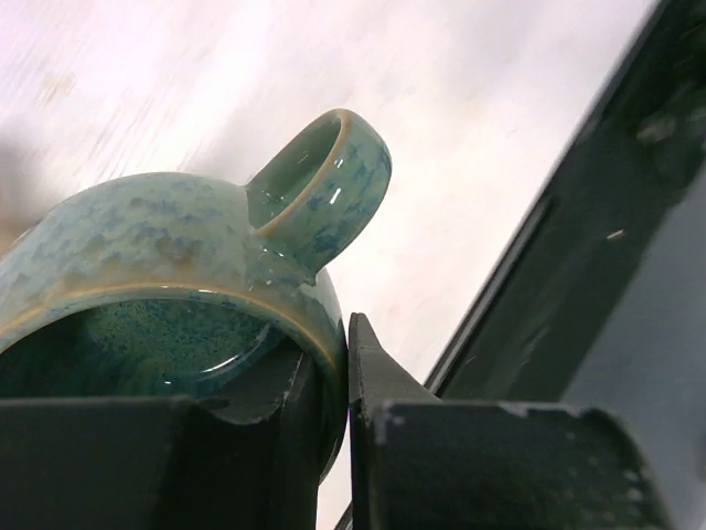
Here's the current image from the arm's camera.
Question: Nearer to camera: pixel <637, 283>, or pixel <356, 130>?
Answer: pixel <356, 130>

Question: From the camera's viewpoint, is pixel <68, 29> closer in than pixel <467, 71>?
Answer: Yes.

Question: How far is pixel <637, 283> away from pixel <232, 33>, in inches?
Answer: 17.7

Question: Do you think pixel <705, 201> or pixel <306, 34> is closer to the camera?
Answer: pixel <306, 34>

